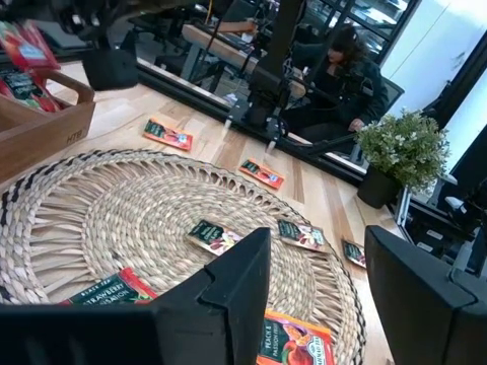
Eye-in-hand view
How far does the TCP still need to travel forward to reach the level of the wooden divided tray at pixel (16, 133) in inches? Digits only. 7.3
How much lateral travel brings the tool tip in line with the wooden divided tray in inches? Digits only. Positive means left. +9.8
